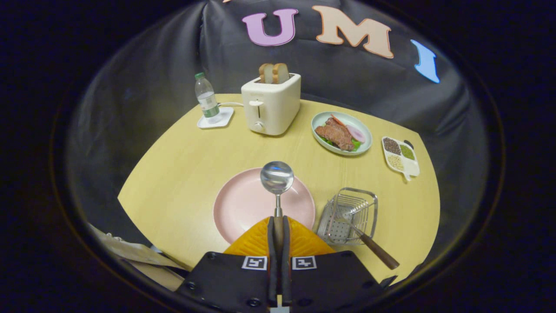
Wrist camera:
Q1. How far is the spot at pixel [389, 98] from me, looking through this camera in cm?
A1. 46.8

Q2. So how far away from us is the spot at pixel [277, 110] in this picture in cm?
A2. 34.3

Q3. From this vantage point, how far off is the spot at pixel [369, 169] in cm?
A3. 34.0

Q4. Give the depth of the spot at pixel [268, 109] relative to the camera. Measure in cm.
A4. 34.1

